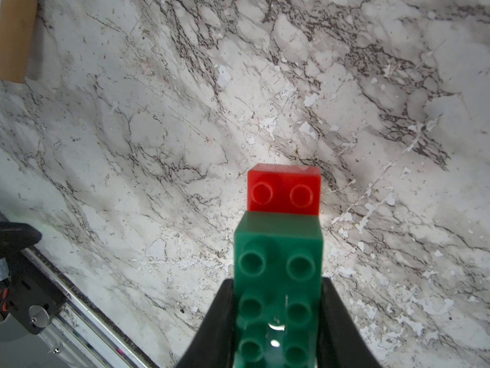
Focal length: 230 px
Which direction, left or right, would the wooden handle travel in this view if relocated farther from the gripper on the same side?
left
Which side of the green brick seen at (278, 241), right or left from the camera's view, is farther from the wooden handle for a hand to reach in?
right
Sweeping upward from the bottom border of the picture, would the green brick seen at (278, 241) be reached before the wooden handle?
yes
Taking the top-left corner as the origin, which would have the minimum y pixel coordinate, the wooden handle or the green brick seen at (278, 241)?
the wooden handle
